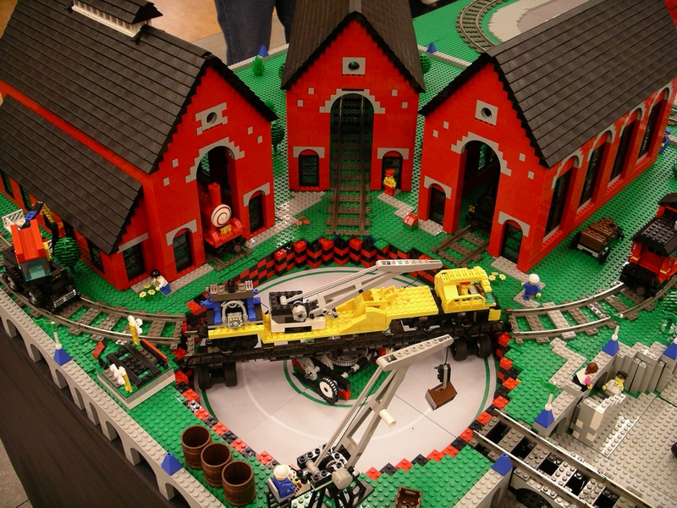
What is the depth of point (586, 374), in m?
0.80
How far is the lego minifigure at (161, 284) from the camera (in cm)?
95.1
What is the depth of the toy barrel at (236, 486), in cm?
71.5
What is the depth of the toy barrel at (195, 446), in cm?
74.0
